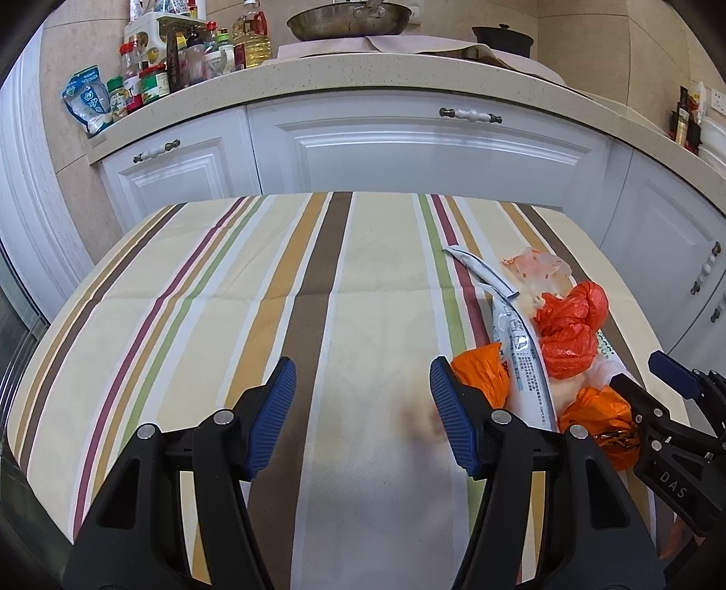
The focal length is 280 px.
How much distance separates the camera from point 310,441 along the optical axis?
151mm

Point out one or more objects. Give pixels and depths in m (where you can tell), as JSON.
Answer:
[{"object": "speckled counter", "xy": [363, 73], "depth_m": 0.341}, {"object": "table run white cabinets", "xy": [408, 150], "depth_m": 0.455}, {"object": "pan", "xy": [349, 20]}, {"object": "black pot", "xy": [501, 38]}]

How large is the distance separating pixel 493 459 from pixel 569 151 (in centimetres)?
66.3

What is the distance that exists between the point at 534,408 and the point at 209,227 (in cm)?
42.1

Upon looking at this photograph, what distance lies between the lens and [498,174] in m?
0.485

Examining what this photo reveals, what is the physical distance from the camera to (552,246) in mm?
295

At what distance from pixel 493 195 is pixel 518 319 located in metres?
0.440

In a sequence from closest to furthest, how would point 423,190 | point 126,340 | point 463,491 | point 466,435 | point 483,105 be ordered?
point 466,435 < point 463,491 < point 126,340 < point 483,105 < point 423,190

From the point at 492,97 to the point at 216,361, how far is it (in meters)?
0.558

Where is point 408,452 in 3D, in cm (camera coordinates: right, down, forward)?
(2.6, 9.4, 14.5)

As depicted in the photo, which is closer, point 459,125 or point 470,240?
point 470,240

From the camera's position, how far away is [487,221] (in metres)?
0.336

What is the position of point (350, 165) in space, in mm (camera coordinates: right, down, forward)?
(-25, -232, 474)

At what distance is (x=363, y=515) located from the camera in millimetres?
118

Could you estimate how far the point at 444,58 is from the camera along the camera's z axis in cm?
31.8

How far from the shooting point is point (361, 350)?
7.89 inches

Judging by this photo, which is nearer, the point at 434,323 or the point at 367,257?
the point at 434,323

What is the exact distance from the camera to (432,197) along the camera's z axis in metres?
0.387
